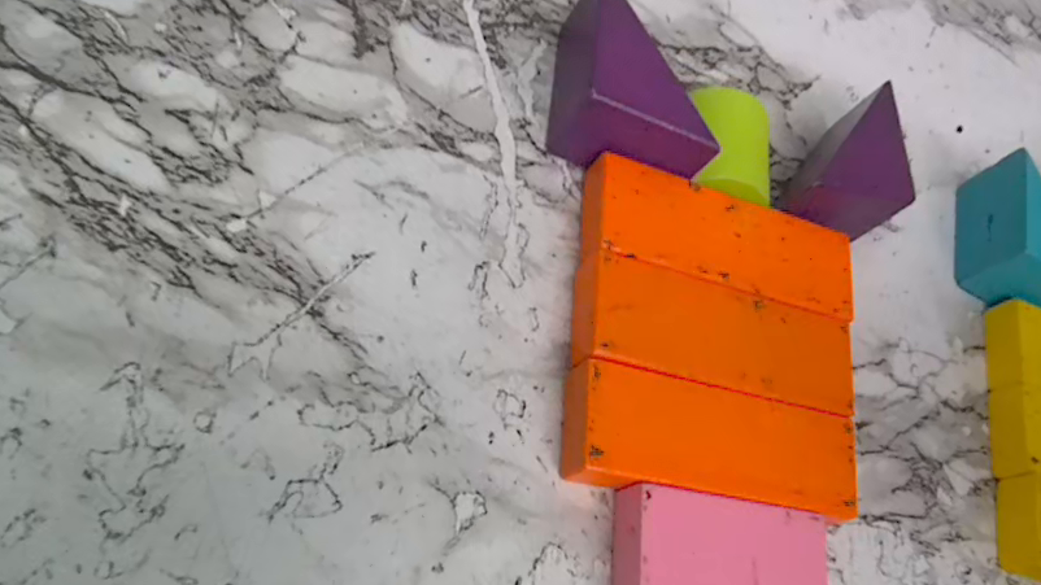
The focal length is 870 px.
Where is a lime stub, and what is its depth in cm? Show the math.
Position in the image: (732, 140)
Endpoints: (730, 88), (732, 195)
Size in the image = √((732 − 730)² + (195 − 88)²) = 107 px
True size ≈ 3.2 cm
Distance = focal length × true size ÷ size in the image = 870 × 3.2 ÷ 107 = 26.0 cm
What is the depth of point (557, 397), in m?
0.234
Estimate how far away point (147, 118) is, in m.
0.205
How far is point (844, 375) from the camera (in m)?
0.260
